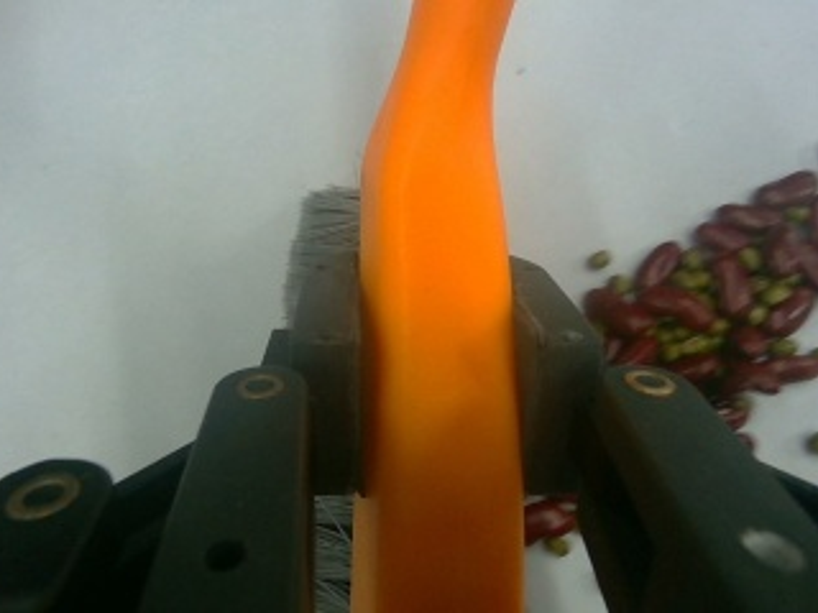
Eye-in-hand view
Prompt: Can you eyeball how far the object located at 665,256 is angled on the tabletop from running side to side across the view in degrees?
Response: 44°

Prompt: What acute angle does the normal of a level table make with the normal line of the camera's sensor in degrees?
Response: 16°

